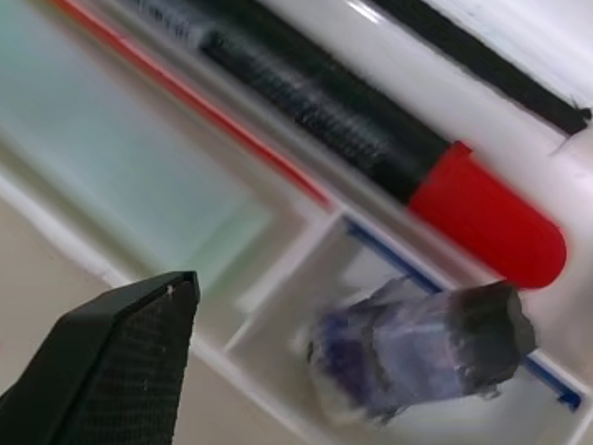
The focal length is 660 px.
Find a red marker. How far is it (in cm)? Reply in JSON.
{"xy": [431, 174], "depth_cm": 14.5}
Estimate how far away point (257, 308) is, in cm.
12.7
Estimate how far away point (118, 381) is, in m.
0.07
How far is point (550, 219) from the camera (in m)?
0.15
